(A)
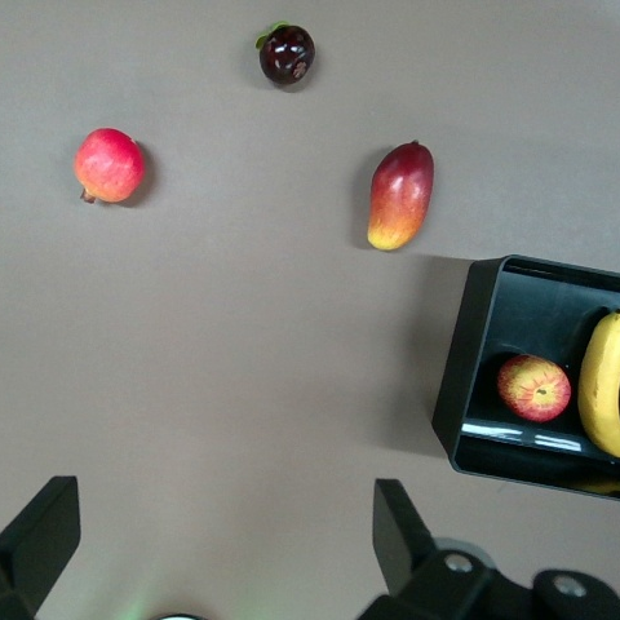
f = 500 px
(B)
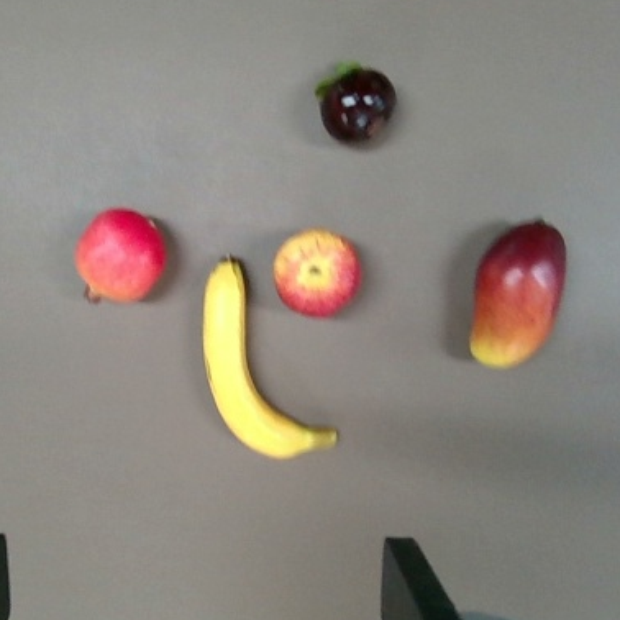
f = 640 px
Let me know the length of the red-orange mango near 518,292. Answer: 119 millimetres
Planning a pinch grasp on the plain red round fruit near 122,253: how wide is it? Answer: 78 millimetres
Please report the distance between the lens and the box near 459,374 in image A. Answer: 581 millimetres
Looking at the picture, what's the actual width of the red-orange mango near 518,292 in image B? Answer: 64 millimetres
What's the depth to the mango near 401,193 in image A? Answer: 546 millimetres
